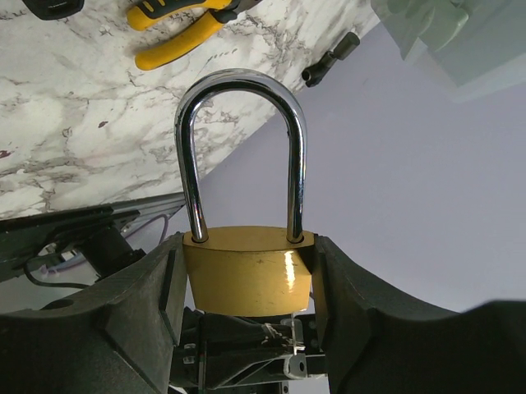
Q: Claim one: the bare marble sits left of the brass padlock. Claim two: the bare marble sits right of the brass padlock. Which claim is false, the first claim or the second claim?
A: the second claim
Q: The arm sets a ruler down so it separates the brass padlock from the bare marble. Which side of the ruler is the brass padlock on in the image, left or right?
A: right
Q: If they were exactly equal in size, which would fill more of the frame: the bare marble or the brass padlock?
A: the brass padlock
